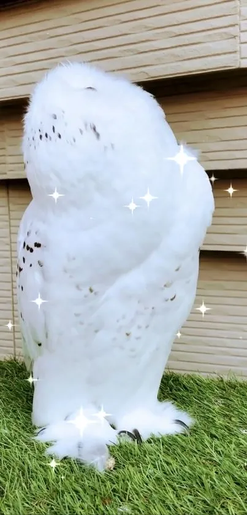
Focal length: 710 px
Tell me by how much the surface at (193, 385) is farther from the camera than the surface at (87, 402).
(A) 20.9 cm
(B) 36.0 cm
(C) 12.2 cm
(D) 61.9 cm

A

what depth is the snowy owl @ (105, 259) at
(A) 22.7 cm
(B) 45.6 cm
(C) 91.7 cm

C

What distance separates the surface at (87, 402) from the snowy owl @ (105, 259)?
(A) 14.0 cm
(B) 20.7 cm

B

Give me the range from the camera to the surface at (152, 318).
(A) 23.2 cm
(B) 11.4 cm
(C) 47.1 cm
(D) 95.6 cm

D

